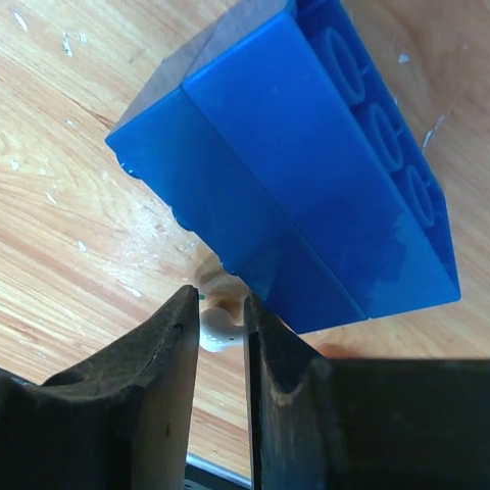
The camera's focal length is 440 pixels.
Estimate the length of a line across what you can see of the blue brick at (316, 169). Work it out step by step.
True size ≈ 4.6 cm
Opposite edges: (200, 236), (403, 119)
Size in the image = √((403 - 200)² + (236 - 119)²) = 234 px
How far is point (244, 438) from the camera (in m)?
0.251
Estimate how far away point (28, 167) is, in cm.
12.9
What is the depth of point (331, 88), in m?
0.061
